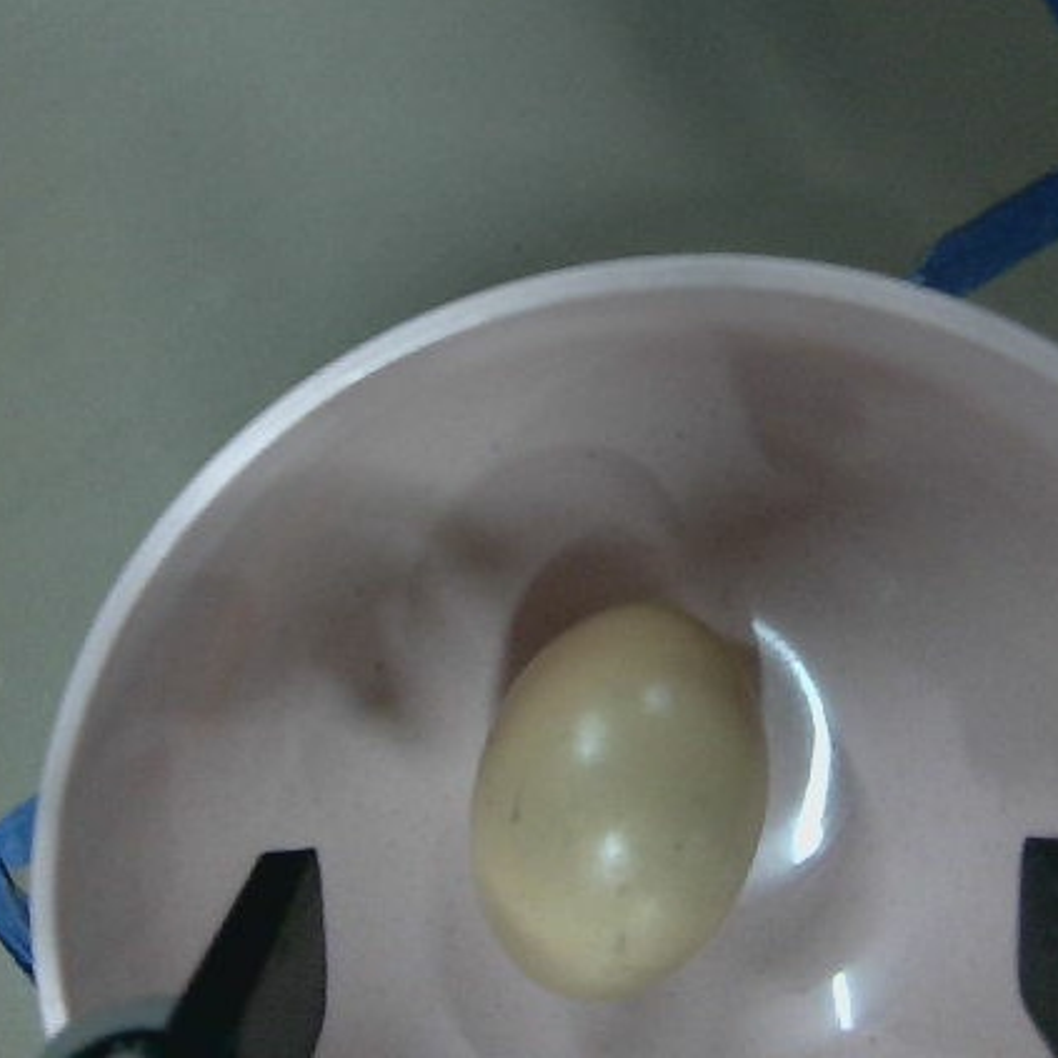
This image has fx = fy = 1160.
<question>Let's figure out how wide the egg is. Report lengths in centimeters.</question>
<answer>4 centimetres</answer>
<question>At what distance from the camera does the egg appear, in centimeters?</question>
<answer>16 centimetres</answer>
